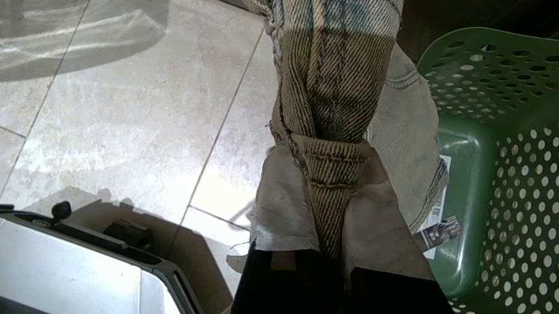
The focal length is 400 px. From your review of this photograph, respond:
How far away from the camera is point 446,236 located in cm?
68.9

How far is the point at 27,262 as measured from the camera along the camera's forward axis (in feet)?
1.564

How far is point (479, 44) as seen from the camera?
1.450ft

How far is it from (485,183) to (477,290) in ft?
0.604

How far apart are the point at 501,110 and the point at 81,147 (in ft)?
2.410

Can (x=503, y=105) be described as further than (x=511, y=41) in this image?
Yes

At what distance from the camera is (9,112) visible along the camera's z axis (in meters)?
0.749

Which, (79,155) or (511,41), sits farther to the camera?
(79,155)

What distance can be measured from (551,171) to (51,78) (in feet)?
2.821

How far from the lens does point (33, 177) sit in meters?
0.740

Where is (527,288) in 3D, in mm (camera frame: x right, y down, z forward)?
(350, 186, 540)

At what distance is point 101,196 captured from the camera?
734mm

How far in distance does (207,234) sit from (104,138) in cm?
26.2

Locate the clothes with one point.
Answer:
(337, 63)

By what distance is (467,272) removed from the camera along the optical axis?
66.9 centimetres

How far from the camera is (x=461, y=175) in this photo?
2.308 ft

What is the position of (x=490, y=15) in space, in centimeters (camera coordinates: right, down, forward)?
(27.5, -18.5, 50.4)

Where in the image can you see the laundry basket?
(541, 197)

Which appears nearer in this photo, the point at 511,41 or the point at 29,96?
the point at 511,41
